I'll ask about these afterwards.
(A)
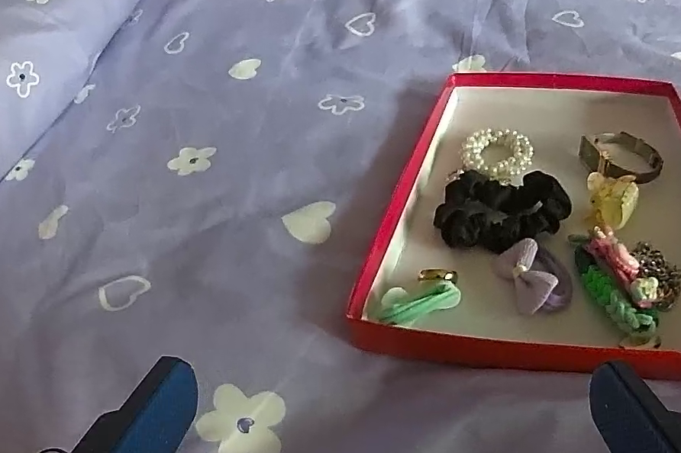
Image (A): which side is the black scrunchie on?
right
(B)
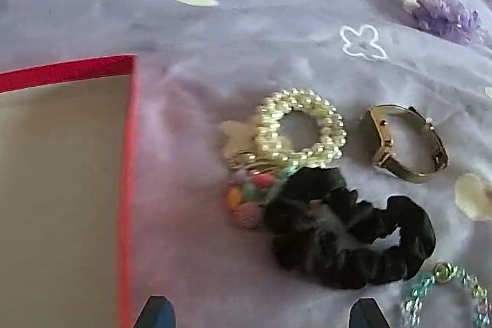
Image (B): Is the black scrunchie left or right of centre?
right
